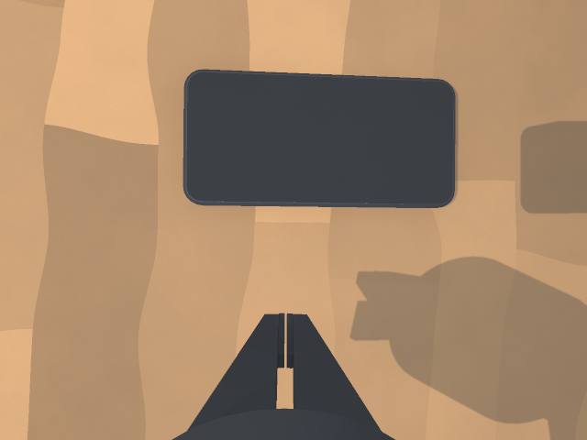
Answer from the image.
Would a move to the left bring the gripper in line with the phone @ (317, 140)? no
How distant is pixel (356, 285) from the gripper fingertips? I need it in millimeters. Reply in plain English. Pixel (356, 285) is located 90 millimetres from the end effector's fingertips.
Hand frame: the phone @ (317, 140)'s up/down offset from the tool axis? I need it in millimeters. Reply in plain English. In the wrist camera image, the vertical offset of the phone @ (317, 140) from the gripper's pointing line is 48 millimetres up.
if the hand moves 41 millimetres straight ahead, does it still fall short of pixel (560, 432) yes
If the gripper were to line up with pixel (560, 432), would it shift left or right? Reply in plain English. For alignment with pixel (560, 432), the direction of travel is right.
Check whether pixel (546, 172) sits less than 300 millimetres away from the jaw tips. yes
What's the along-axis gap between the gripper tips and the phone @ (317, 140)? I need it in millimeters. Reply in plain English. The forward distance from the fingertips along the gripper's pointing direction to the phone @ (317, 140) is 94 millimetres.
